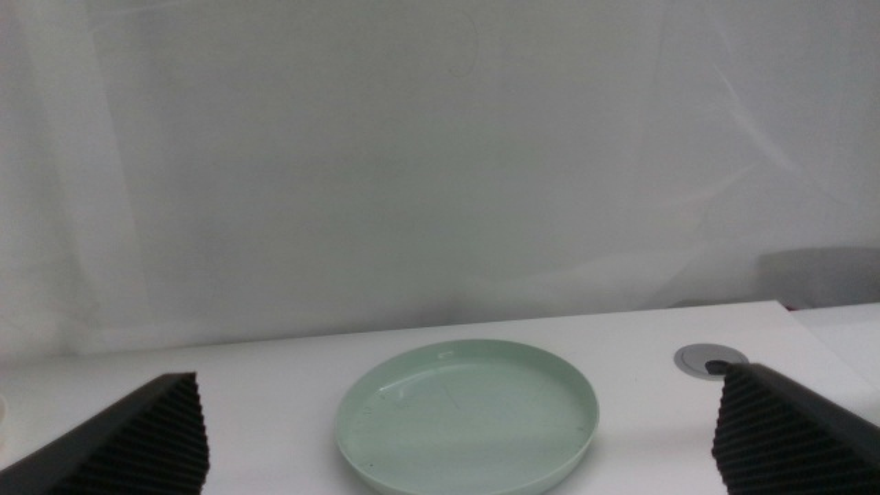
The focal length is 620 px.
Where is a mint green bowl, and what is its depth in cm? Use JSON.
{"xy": [469, 417], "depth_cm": 45.3}
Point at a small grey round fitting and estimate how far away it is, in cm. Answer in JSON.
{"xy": [704, 359], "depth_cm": 51.1}
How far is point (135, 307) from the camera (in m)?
0.60
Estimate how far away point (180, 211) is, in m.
0.57
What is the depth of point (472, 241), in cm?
60.5
